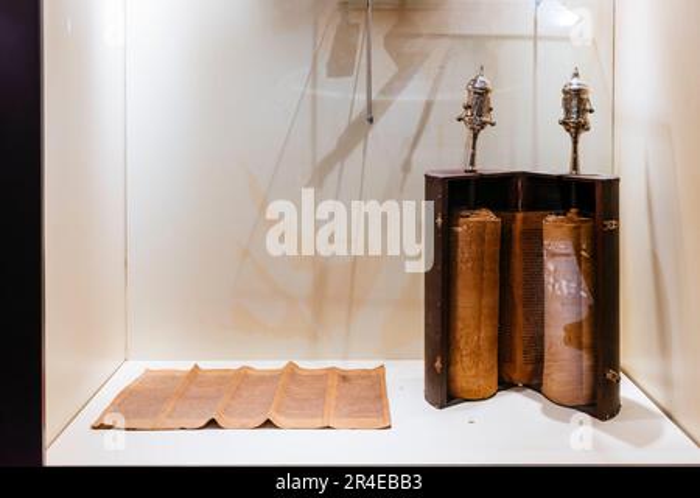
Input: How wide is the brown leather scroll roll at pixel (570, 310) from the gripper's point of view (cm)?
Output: approx. 12 cm
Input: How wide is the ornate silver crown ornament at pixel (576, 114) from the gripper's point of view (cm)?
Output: approx. 8 cm
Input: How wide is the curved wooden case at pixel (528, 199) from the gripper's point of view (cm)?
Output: approx. 52 cm
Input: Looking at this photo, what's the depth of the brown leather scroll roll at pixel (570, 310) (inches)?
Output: approx. 122 in
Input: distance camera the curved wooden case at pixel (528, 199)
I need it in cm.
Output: approx. 325 cm
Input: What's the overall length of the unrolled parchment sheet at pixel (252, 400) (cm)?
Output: approx. 73 cm
